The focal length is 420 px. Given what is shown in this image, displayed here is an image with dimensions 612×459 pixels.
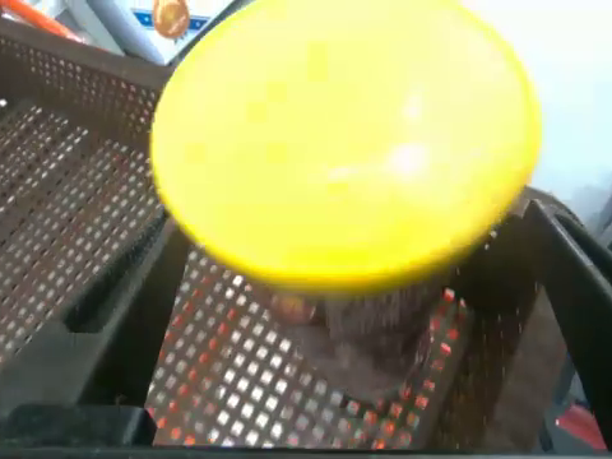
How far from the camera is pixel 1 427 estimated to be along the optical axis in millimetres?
64

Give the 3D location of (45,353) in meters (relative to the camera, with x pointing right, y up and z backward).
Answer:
(-0.046, -0.022, -0.075)

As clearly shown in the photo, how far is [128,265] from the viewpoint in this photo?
0.096 m

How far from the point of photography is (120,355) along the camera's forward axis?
0.081m

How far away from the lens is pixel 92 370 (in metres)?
0.073

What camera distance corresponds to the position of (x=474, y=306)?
10.72 inches

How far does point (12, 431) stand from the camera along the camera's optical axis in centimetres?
6.3

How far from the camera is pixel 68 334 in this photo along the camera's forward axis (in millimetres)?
79

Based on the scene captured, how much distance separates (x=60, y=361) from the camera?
74 millimetres

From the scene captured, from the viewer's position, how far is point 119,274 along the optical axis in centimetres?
9.4
